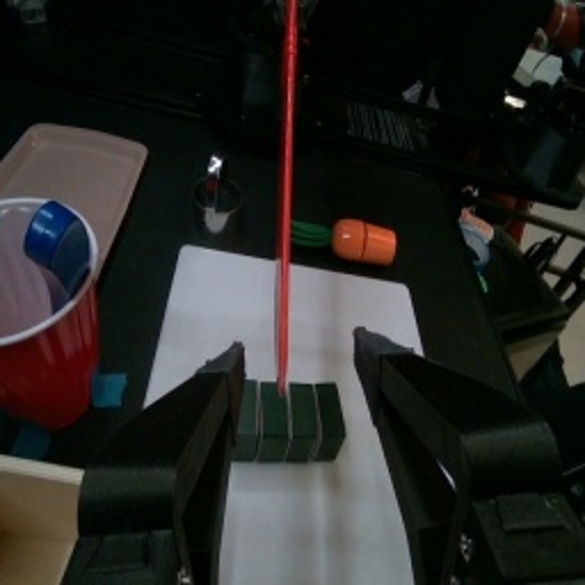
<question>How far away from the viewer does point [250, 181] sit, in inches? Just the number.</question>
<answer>20.6</answer>
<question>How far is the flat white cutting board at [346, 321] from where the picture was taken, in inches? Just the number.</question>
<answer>16.2</answer>
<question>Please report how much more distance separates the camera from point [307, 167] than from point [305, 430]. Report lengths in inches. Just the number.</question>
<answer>11.6</answer>
